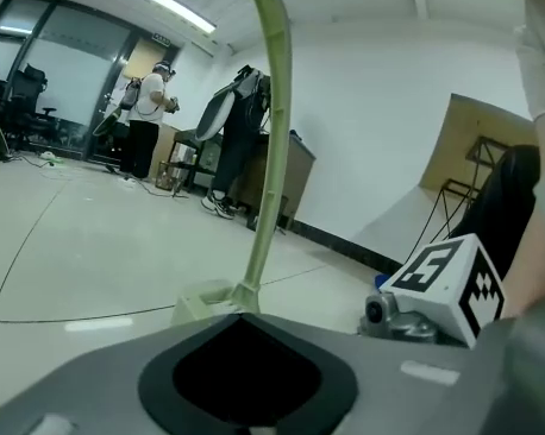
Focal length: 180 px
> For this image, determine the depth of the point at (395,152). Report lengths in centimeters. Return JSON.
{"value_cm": 132.6}
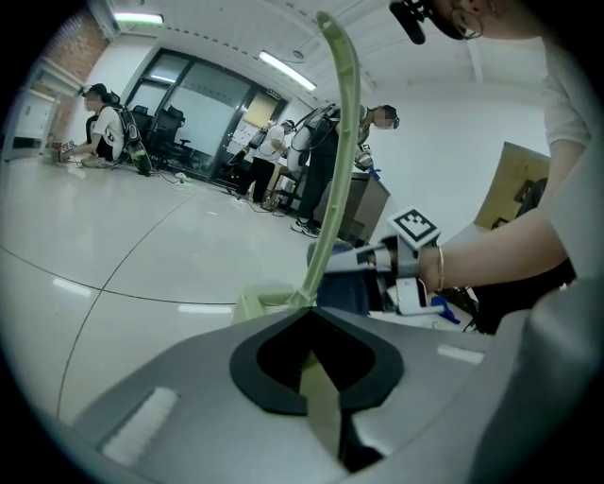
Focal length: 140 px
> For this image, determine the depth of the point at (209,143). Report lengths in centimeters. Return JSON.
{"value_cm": 231.0}
